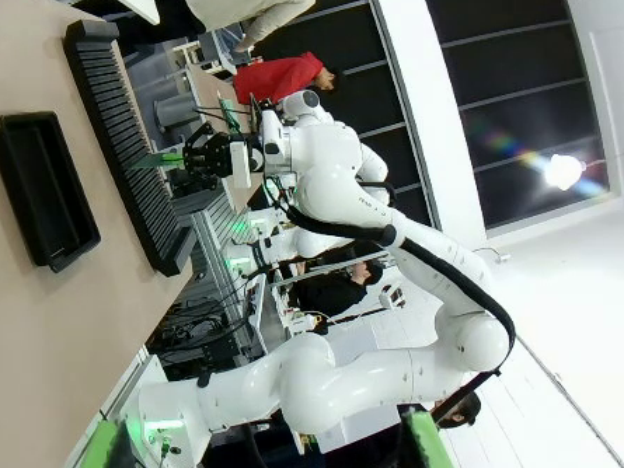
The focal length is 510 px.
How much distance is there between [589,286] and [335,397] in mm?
3813

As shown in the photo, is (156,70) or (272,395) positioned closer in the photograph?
(272,395)

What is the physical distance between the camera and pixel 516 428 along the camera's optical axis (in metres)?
2.900

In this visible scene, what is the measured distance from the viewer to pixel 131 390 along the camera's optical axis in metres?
0.908

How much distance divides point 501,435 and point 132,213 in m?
2.875

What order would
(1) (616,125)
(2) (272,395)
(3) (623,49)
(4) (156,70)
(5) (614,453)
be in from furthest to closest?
(1) (616,125) → (3) (623,49) → (4) (156,70) → (5) (614,453) → (2) (272,395)

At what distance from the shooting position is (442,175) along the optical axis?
5.128m

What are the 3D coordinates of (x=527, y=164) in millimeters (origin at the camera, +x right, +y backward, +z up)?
(2337, -5120, 768)

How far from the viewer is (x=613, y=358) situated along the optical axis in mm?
3036

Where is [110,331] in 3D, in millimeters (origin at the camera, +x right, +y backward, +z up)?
(-279, -656, -134)

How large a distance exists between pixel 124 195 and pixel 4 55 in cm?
34.4

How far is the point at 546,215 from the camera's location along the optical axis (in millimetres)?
5233

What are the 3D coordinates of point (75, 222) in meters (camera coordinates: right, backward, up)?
(-0.316, -0.628, 0.019)

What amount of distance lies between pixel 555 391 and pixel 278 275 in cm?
202.3

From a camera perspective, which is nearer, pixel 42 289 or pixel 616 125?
pixel 42 289

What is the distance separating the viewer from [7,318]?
0.439 m

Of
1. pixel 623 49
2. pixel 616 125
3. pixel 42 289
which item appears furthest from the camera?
pixel 616 125

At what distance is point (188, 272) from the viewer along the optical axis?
110.7cm

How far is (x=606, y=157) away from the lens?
193.09 inches

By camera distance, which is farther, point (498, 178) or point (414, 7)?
point (498, 178)

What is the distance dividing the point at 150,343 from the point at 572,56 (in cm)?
507.4

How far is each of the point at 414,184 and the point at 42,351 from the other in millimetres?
5082

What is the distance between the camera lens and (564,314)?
146.43 inches
